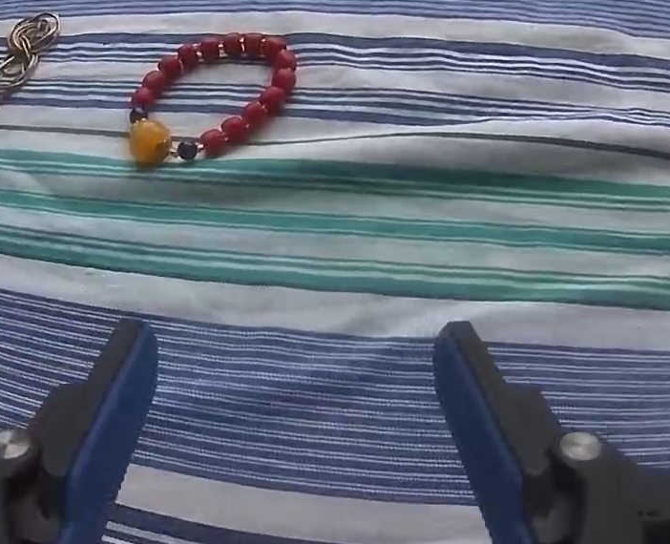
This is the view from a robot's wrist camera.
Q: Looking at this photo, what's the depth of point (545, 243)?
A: About 22.0 cm from the camera.
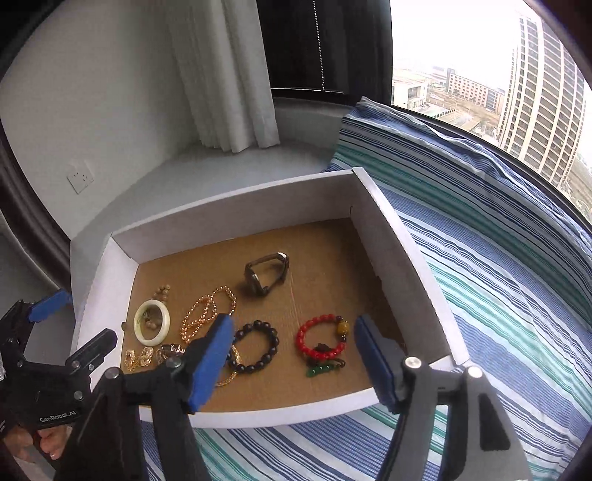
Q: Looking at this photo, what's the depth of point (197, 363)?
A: About 7.7 cm from the camera.
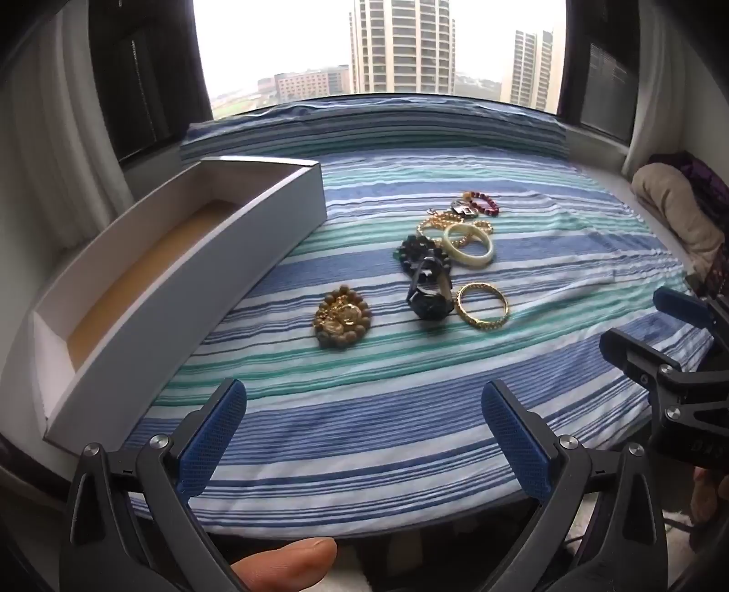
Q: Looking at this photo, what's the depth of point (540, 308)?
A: About 32.0 cm from the camera.
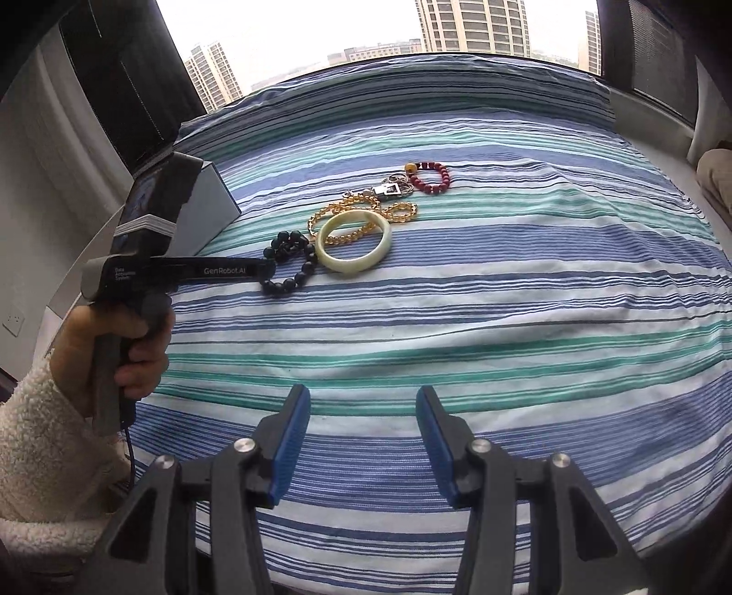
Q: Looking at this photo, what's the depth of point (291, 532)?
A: About 16.4 cm from the camera.
